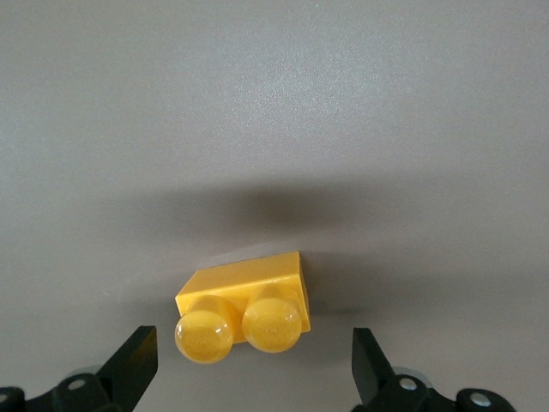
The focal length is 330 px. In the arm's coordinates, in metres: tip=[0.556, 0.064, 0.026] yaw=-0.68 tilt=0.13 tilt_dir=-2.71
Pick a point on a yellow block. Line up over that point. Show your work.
Yellow block: pixel (244, 296)
Where the gripper would land: (256, 335)
Gap right in the picture: about -0.007 m
Gap up in the picture: about 0.017 m
Picture right, in the arm's axes = (cos(yaw), sin(yaw)) = (cos(-0.68), sin(-0.68)) = (0.778, -0.629)
Picture up, in the arm's axes = (-sin(yaw), cos(yaw)) = (0.629, 0.778)
Move = gap right * picture right + gap up * picture up = -0.007 * (0.778, -0.629) + 0.017 * (0.629, 0.778) = (0.005, 0.018) m
New position = tip + move = (0.556, 0.064) + (0.005, 0.018) = (0.561, 0.082) m
Distance to move = sqrt(0.005^2 + 0.018^2) = 0.019 m
Already lined up (within 0.02 m)? 0.019 < 0.02, so yes
